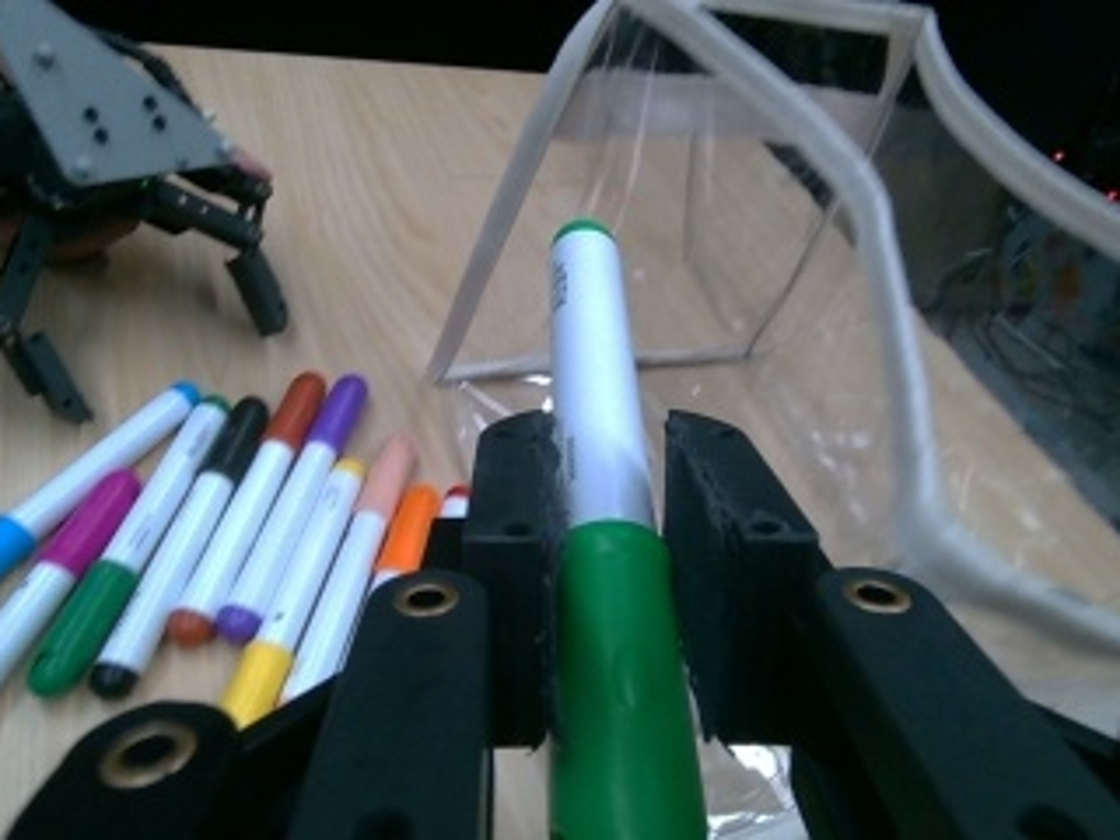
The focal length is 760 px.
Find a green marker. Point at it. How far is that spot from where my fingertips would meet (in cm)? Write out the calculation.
Where the fingertips would meet: pixel (604, 464), depth: about 11.2 cm
Green marker: pixel (85, 621), depth: about 25.4 cm
Forward = object depth - fingertip depth = 25.4 - 11.2 = 14.2 cm
Right of the fingertips: about -16.3 cm
Down from the fingertips: about 6.1 cm
Straight-line distance = sqrt(forward^2 + right^2 + down^2) = sqrt(14.2^2 + (-16.3)^2 + 6.1^2) = 22.5 cm
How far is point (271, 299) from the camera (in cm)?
36.5
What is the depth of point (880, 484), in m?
0.425
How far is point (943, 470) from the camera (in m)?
0.445
